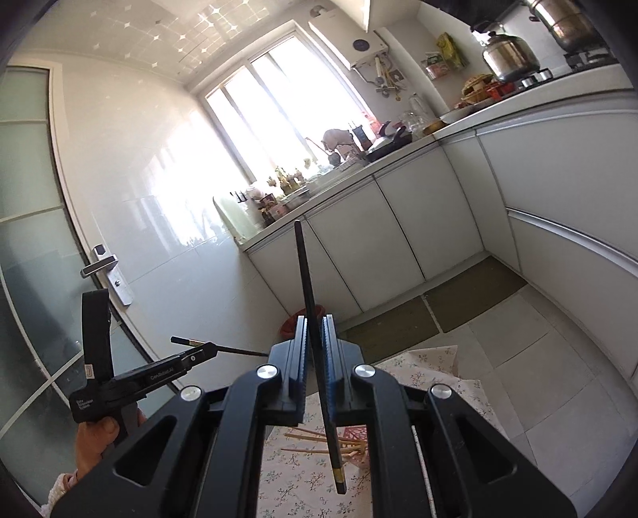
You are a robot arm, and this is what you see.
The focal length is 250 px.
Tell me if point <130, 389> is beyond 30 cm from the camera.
no
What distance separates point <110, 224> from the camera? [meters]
0.612 m
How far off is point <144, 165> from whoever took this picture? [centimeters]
87.1 cm
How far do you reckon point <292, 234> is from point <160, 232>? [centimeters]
67.6 cm
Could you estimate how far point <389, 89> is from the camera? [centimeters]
136.4 cm
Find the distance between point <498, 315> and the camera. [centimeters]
82.8 cm
